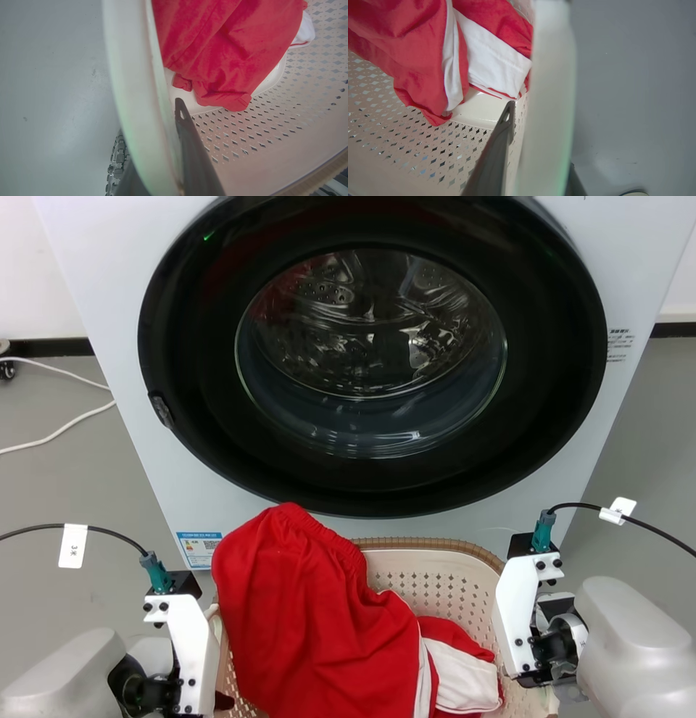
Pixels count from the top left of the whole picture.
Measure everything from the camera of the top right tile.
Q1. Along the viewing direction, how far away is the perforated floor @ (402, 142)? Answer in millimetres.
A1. 177

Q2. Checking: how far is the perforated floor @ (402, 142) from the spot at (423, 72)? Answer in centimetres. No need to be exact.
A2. 10

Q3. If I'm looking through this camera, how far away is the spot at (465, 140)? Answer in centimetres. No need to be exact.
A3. 20

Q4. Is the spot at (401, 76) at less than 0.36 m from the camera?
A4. Yep.

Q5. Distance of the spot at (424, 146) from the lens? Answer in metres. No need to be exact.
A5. 0.18

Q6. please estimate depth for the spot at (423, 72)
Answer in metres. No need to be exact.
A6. 0.16

